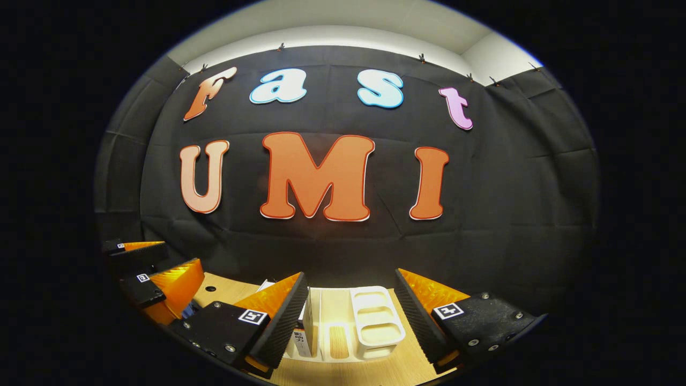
> i need the depth for point x=323, y=214
[cm] Digits only.
54.8
> Is point x=366, y=323 nearer than 10 cm to the camera or not? Reply YES or NO.
NO
> Report the depth value at point x=454, y=109. [cm] Digits only.
61.0
